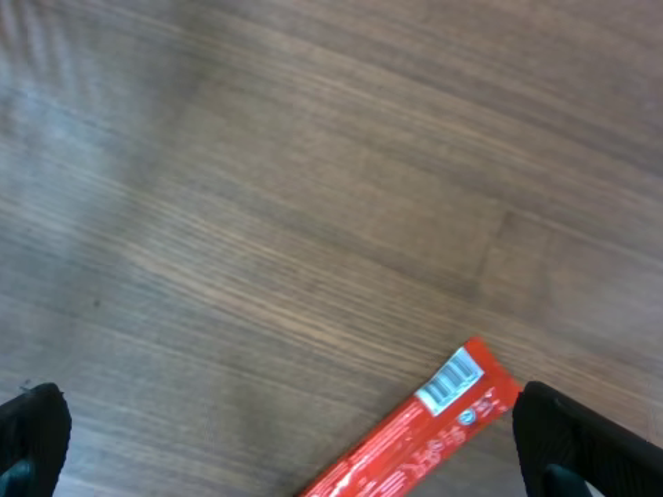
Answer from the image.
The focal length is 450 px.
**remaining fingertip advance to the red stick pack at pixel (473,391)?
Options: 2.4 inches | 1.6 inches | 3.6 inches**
3.6 inches

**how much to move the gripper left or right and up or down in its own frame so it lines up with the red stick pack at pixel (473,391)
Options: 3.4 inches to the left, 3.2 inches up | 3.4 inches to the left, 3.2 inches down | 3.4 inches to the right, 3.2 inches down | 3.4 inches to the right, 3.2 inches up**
3.4 inches to the right, 3.2 inches down

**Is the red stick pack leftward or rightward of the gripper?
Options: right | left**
right

